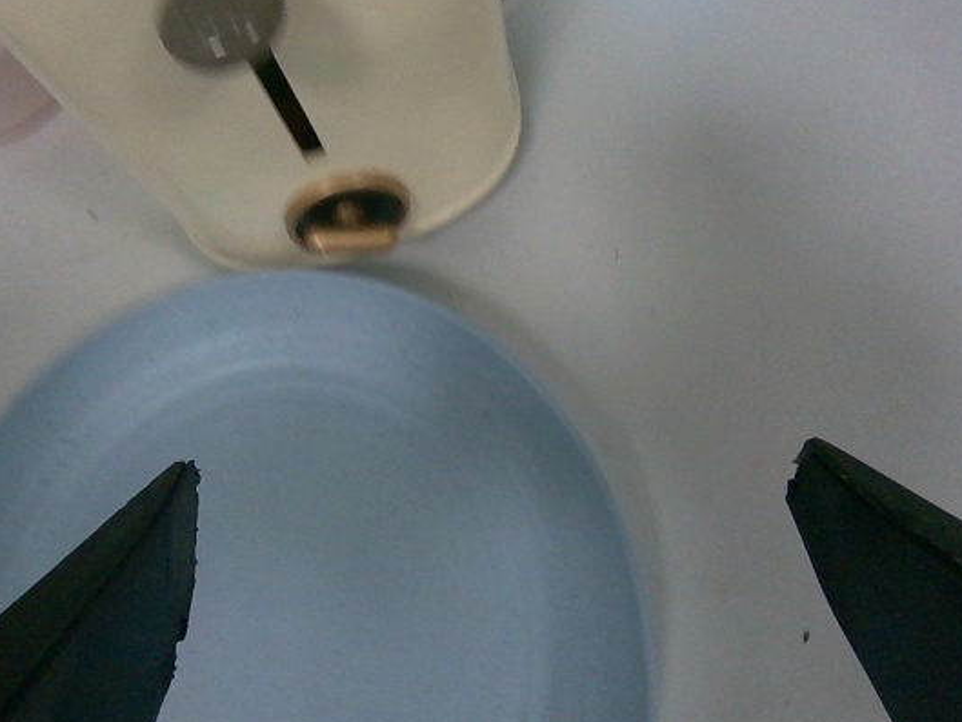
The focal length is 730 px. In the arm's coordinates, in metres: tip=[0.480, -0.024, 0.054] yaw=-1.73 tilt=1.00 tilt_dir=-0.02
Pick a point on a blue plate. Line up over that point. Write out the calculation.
Blue plate: at (413, 562)
Spot straight below the gripper: (519, 569)
Gap right in the picture ≈ -0.032 m
Gap up in the picture ≈ 0.003 m
Picture right, in the arm's axes = (cos(yaw), sin(yaw)) = (cos(-1.73), sin(-1.73)) = (-0.159, -0.987)
Picture up, in the arm's axes = (-sin(yaw), cos(yaw)) = (0.987, -0.159)
Move = gap right · picture right + gap up · picture up = -0.032 · (-0.159, -0.987) + 0.003 · (0.987, -0.159) = (0.008, 0.031) m
New position = tip + move = (0.480, -0.024) + (0.008, 0.031) = (0.488, 0.007) m
Distance to move = √(0.008² + 0.031²) = 0.032 m
Lined up to begin with (within 0.02 m)? 0.032 ≥ 0.02, so no
